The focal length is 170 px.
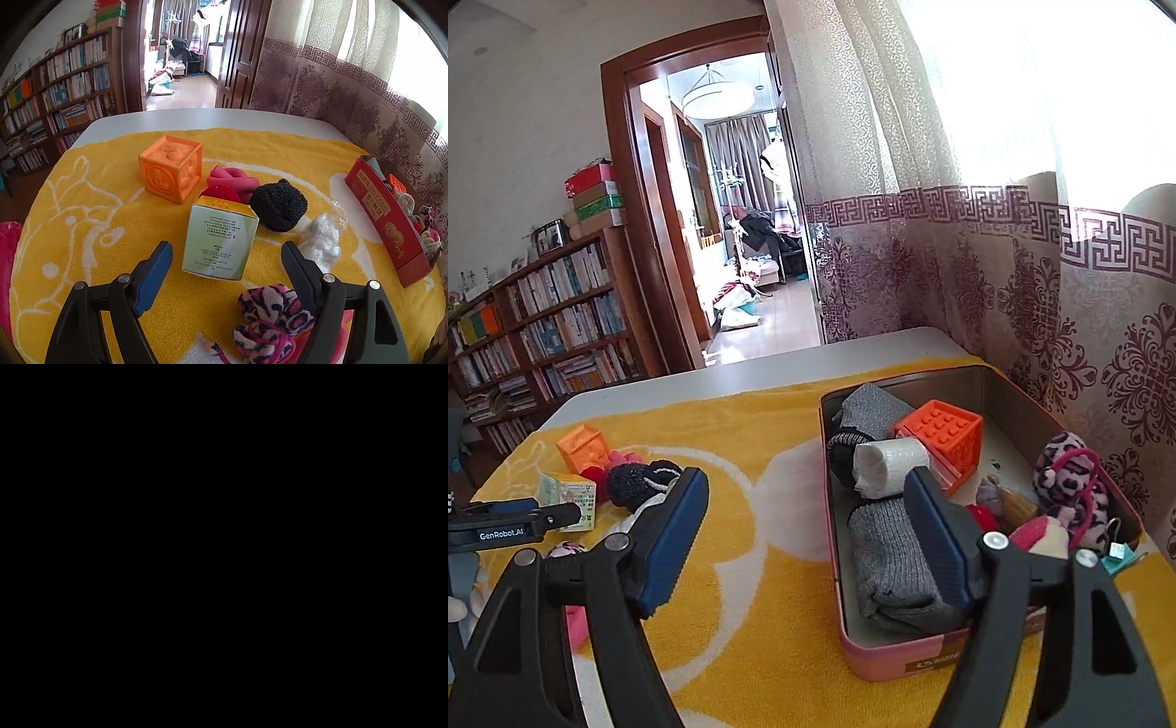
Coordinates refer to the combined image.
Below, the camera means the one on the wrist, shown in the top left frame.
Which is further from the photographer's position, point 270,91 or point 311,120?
point 270,91

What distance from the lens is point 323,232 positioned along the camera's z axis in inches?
5.69

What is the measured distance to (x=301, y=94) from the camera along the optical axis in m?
0.450

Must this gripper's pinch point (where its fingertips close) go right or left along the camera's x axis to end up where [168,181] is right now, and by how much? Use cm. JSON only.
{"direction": "left", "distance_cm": 6.1}

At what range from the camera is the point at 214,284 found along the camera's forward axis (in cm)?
13.6

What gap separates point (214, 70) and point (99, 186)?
4.112 meters

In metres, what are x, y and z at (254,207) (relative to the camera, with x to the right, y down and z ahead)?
(0.027, 0.010, 0.164)

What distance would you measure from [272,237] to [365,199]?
196 millimetres

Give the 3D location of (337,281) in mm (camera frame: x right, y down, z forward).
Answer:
(54, 41, 64)

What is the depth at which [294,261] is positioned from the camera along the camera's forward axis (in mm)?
89

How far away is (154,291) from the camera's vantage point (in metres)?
0.078

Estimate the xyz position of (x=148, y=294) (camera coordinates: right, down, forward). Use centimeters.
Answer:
(-3.9, 4.9, 7.0)

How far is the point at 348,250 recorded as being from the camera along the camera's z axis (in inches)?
6.71

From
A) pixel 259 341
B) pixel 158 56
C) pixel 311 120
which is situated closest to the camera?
pixel 259 341

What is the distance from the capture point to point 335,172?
11.04 inches

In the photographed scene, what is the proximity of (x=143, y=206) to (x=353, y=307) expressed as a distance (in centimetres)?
20.8

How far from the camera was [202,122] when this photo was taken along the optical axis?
34.8 cm

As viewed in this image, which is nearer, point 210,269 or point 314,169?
point 210,269

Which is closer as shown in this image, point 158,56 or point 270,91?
point 270,91

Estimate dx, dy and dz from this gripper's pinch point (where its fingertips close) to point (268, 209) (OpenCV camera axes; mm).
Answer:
(39, -23, 24)

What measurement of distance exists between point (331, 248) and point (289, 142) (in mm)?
251

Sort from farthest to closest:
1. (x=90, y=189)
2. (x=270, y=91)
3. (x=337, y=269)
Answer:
(x=270, y=91), (x=90, y=189), (x=337, y=269)

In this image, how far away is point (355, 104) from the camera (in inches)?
14.46

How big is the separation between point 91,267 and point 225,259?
13.7 cm

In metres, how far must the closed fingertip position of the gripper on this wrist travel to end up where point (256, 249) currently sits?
0.049

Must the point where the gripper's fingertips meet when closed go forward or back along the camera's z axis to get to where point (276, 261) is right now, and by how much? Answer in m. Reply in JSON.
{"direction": "forward", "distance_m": 0.027}

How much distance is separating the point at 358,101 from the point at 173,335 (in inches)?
25.79
